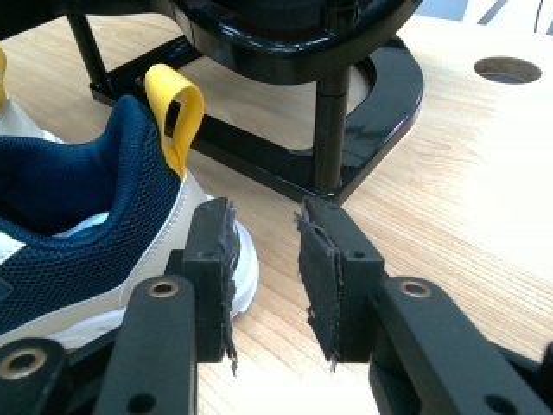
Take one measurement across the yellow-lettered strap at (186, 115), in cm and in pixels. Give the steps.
Actual span ≈ 1.7 cm
Edge pixels: (158, 124), (203, 111)
Span in the image = √((203 - 158)² + (124 - 111)²) = 47 px
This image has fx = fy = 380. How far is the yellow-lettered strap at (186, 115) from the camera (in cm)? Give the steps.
Depth = focal length × actual span / span in the image = 380 × 1.7 / 47 = 13.7 cm
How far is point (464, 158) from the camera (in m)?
0.249
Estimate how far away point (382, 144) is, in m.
0.250
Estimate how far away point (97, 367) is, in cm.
6.4
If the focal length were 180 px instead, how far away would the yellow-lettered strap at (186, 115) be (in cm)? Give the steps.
Depth = focal length × actual span / span in the image = 180 × 1.7 / 47 = 6.5 cm
